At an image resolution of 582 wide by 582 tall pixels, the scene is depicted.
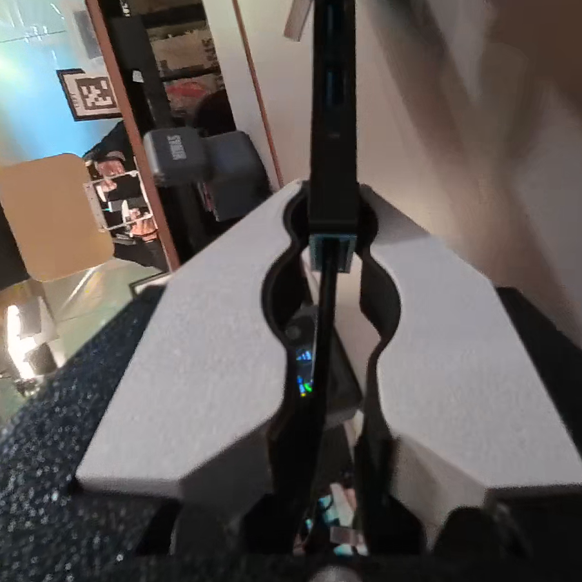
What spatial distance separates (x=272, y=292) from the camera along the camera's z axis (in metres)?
0.096

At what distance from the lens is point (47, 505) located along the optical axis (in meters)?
0.066

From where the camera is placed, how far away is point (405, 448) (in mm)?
70

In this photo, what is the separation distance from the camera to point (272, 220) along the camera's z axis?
0.370ft

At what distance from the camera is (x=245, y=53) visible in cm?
36.6

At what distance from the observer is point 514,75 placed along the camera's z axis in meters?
0.103

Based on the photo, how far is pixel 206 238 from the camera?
1663mm
